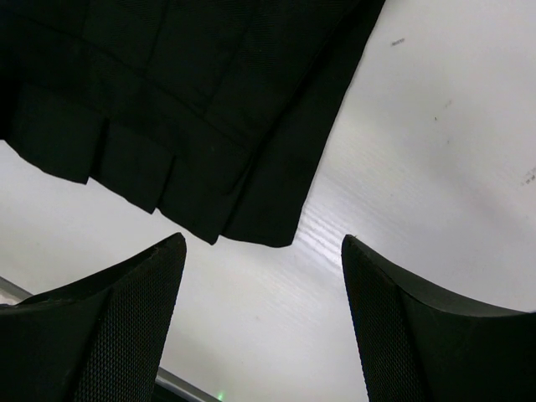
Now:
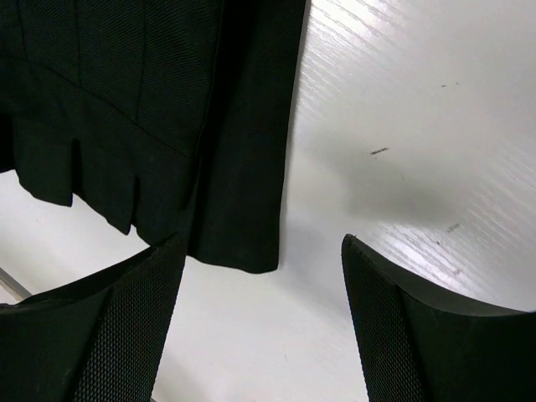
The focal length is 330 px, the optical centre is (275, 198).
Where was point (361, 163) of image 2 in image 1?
[383, 53]
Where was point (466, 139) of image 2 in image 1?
[462, 28]
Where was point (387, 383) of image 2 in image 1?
on the gripper
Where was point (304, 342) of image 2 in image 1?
[317, 235]
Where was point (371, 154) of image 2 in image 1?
[392, 45]
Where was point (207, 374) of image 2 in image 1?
[207, 299]
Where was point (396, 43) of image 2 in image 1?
out of view
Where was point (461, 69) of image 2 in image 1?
out of view
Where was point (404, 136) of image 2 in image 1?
[418, 27]
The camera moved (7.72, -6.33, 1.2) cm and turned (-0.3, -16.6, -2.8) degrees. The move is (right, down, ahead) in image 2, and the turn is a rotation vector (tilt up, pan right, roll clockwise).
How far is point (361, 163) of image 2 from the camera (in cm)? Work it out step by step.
Match in image 1: (383, 53)
Lens distortion: small
With the camera's turn undone = (383, 53) rotated by (0.3, 16.6, 2.8) degrees = (513, 36)
Parallax in x = 513 - 361 = 152 px
Pixels from centre = 513 - 275 = 238 px
Depth = (focal length × move right - pixels from centre × move ahead) / parallax = (330 × 7.72 - 238 × 1.2) / 152 = (2547.6 - 285.6) / 152 = 2262 / 152 = 14.9 cm
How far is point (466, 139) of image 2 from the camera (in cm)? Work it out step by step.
Match in image 1: (462, 28)
Lens distortion: small
With the camera's turn undone = (462, 28) rotated by (0.3, 16.6, 2.8) degrees = (631, -4)
Parallax in x = 631 - 466 = 165 px
Pixels from centre = 631 - 275 = 356 px
Depth = (focal length × move right - pixels from centre × move ahead) / parallax = (330 × 7.72 - 356 × 1.2) / 165 = (2547.6 - 427.2) / 165 = 2120.4 / 165 = 12.9 cm
